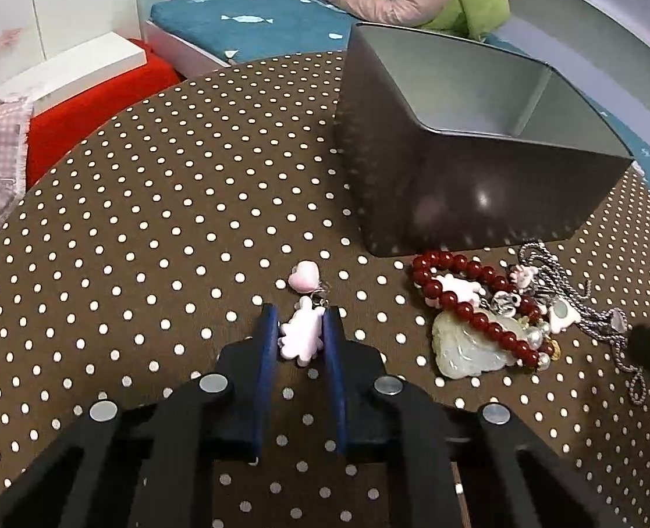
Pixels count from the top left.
Prompt: What's the distance to point column 321, row 229 from the camera position?
Response: ~15.9 centimetres

Prompt: Check whether the distance from the camera to the polka-dot table seen at column 136, row 213 is below 9 centimetres. Answer yes or no.
Response: No

Prompt: Can you tell how far the pink charm seen at column 299, row 335 is from the camera?
Response: ~12.7 centimetres

Prompt: Can you tell how far point column 305, row 279 is from the camera?
Response: ~13.8 centimetres

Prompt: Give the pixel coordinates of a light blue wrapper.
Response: I don't see a light blue wrapper.

Prompt: Locate a dark box and estimate the distance from the camera (cm).
Response: column 461, row 177, 11.9 centimetres

